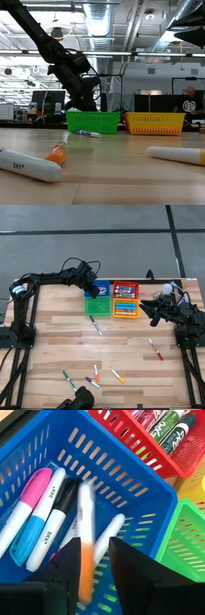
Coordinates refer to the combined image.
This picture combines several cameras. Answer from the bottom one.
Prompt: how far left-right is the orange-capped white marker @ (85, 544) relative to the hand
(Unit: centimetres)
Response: 0.6cm to the left.

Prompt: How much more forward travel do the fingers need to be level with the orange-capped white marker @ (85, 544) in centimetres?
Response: 2.0cm.

